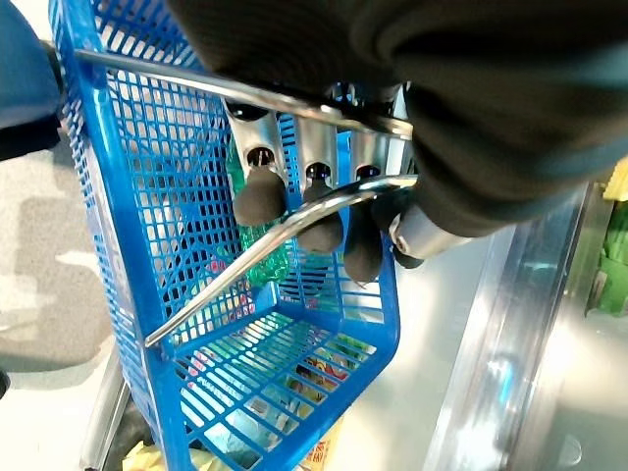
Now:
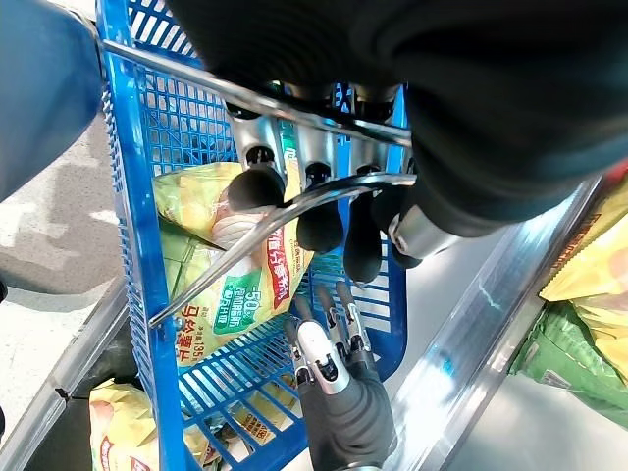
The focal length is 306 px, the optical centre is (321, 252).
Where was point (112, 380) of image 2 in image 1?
[141, 443]
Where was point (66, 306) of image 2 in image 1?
[76, 378]
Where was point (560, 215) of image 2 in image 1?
hidden
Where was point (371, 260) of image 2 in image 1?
moved
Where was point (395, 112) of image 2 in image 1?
hidden
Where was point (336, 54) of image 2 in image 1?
on the gripper
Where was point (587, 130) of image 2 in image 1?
on the gripper
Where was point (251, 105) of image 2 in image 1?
moved
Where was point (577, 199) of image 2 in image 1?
hidden
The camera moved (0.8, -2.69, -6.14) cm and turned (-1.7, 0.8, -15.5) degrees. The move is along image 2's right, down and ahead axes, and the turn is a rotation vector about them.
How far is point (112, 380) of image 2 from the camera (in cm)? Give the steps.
Same point in image 1: (141, 443)
Lens distortion: small
Without the rotation = (141, 443) rotated by (1.7, -0.8, 15.5) degrees = (95, 378)
Disparity in x = 95 - 112 = -17 px
Pixels from centre = 95 - 321 = -226 px
Depth = (focal length × move right - pixels from centre × move ahead) / disparity = (306 × 0.8 - (-226) × (-6.14)) / (-17) = (244.8 - 1387.64) / (-17) = -1142.84 / (-17) = 67.2 cm
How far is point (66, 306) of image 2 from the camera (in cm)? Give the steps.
Same point in image 1: (76, 378)
Lens distortion: small
Without the rotation = (76, 378) rotated by (1.7, -0.8, 15.5) degrees = (47, 299)
Disparity in x = 47 - 66 = -19 px
Pixels from centre = 47 - 321 = -274 px
Depth = (focal length × move right - pixels from centre × move ahead) / disparity = (306 × 0.8 - (-274) × (-6.14)) / (-19) = (244.8 - 1682.36) / (-19) = -1437.56 / (-19) = 75.7 cm
